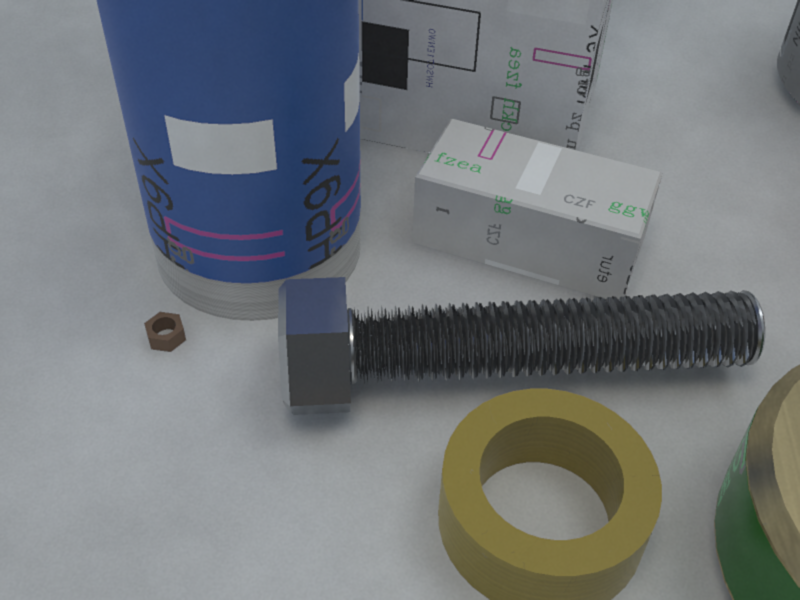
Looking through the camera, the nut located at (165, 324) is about 0.265 metres away.
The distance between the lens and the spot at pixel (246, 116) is 0.219 metres.
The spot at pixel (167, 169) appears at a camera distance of 0.235 metres.
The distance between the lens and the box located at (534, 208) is 0.264 metres.
